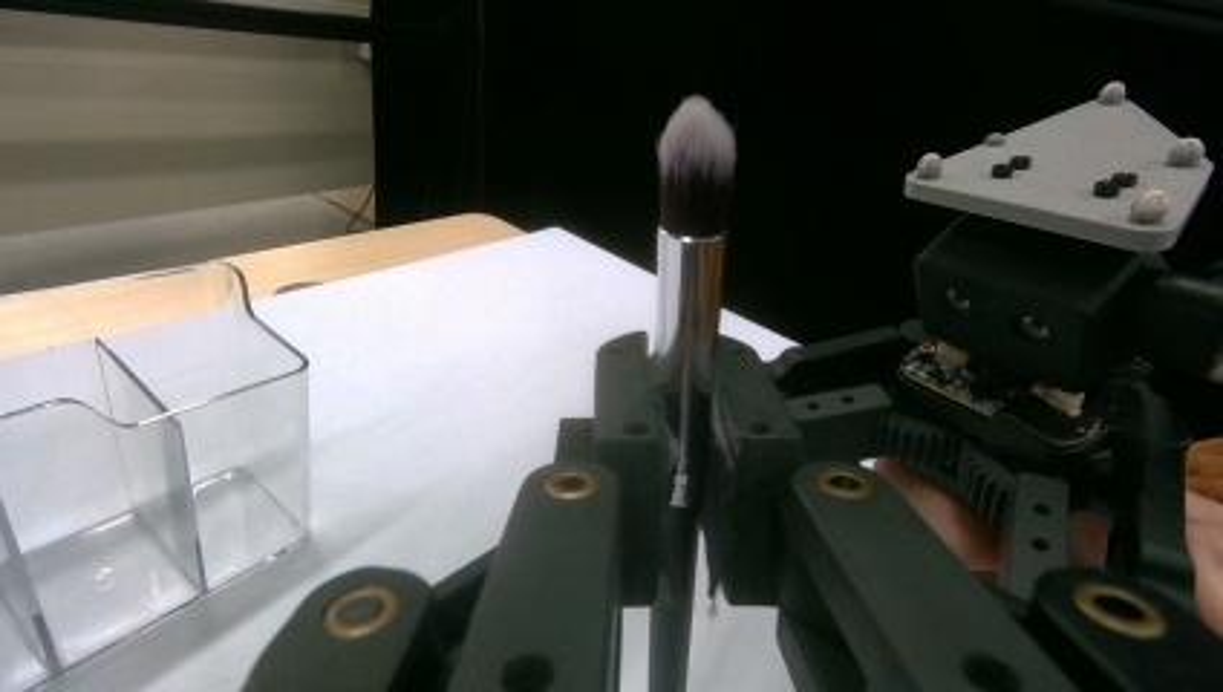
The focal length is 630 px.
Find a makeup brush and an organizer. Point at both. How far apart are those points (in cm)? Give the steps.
Makeup brush: pixel (699, 136), depth ~ 7.5 cm
Organizer: pixel (154, 416), depth ~ 17.9 cm
Offset in the image plane ~ 15.0 cm
Depth offset = 17.9 - 7.5 = 10.4 cm
Distance = sqrt(offset in the image plane**2 + depth offset**2) = sqrt(15.0**2 + 10.4**2) = 18.3 cm
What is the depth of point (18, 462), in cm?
15.5
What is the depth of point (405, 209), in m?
1.390
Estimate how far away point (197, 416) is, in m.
0.188
